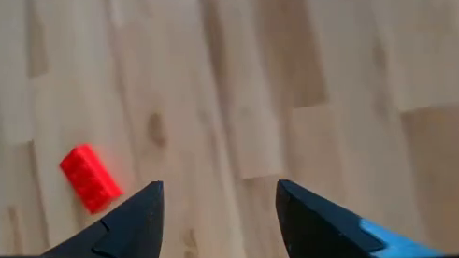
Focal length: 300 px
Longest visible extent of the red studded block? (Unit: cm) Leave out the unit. 6.5
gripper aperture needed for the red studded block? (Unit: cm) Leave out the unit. 3.5
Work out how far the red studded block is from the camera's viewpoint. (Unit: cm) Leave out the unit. 29.4
